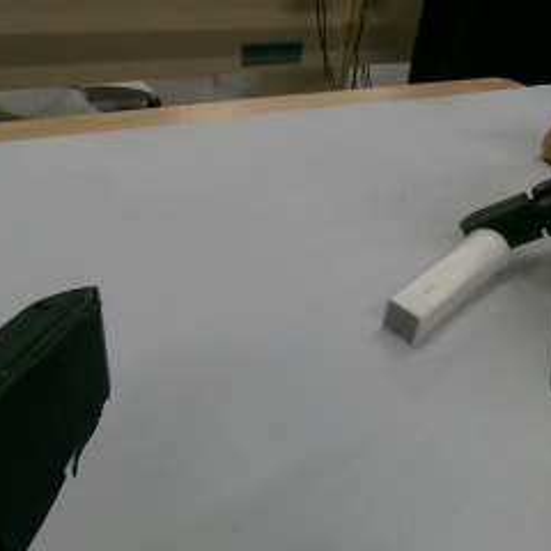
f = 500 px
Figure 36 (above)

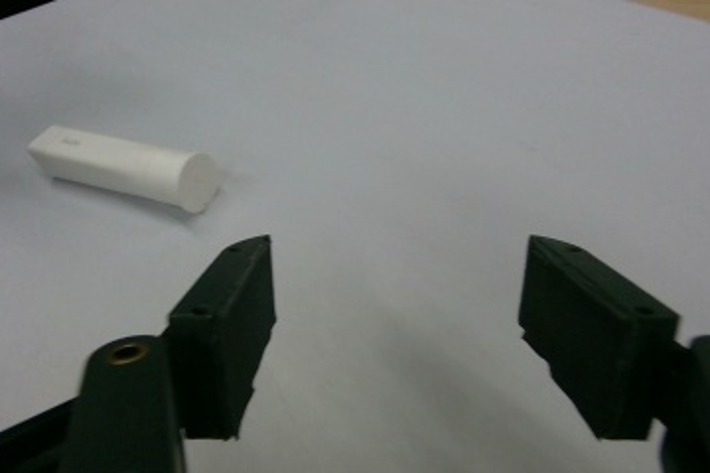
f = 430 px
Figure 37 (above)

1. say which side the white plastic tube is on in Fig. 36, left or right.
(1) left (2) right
2
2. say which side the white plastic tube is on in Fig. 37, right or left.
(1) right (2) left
2
